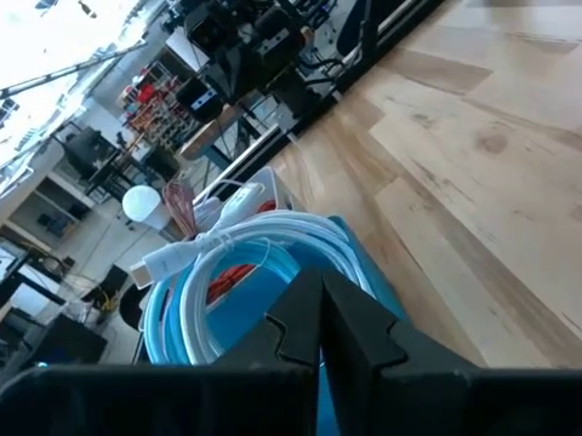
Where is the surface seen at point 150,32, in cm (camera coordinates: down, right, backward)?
(-238.1, -179.3, -501.1)

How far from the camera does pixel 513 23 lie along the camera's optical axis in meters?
0.443

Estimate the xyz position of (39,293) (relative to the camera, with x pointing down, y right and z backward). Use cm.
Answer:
(79.4, -263.2, -406.1)

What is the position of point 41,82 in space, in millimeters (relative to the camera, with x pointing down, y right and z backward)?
(-1641, -3027, -4733)

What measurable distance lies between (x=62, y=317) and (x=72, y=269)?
1328mm

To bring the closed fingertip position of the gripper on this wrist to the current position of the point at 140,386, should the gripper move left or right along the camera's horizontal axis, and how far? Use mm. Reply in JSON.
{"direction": "left", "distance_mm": 23}

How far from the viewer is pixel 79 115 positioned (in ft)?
16.451

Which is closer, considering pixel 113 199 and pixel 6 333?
pixel 6 333

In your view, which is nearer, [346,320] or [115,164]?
[346,320]

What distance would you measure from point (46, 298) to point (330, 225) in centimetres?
466.4

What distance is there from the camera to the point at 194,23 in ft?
1.645

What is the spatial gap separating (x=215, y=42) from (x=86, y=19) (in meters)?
5.247

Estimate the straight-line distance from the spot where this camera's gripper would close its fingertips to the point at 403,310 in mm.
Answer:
188

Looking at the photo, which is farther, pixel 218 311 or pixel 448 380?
pixel 218 311

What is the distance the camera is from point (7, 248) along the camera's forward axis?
13.639 feet

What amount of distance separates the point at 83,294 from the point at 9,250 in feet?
2.909

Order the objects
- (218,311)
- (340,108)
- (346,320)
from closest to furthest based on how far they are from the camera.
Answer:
(346,320) → (218,311) → (340,108)

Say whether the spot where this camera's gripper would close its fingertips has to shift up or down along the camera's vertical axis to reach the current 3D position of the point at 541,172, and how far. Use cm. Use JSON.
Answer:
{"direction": "up", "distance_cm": 5.2}

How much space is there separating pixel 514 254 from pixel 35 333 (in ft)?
13.929

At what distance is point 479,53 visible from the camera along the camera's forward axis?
453 mm

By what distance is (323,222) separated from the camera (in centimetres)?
29.1

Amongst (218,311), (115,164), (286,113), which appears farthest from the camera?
(115,164)

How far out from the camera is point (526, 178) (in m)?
0.281

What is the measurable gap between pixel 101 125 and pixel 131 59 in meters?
0.932

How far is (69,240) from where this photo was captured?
197.70 inches

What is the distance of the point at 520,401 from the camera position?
3.5 cm

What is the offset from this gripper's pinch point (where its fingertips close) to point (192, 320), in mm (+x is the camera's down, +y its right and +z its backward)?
(45, -72, -138)
